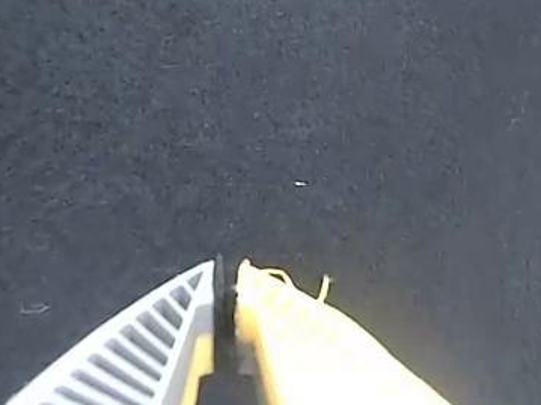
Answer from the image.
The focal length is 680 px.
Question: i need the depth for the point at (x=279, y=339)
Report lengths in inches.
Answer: 4.5 in.

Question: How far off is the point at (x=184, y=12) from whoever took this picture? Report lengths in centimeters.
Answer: 20.5 cm.

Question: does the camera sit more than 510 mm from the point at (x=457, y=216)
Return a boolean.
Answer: False

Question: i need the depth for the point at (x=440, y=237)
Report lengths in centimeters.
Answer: 24.9 cm.

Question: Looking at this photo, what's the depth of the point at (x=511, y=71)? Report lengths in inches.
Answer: 11.6 in.

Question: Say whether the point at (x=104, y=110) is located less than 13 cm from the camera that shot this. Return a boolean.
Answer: False

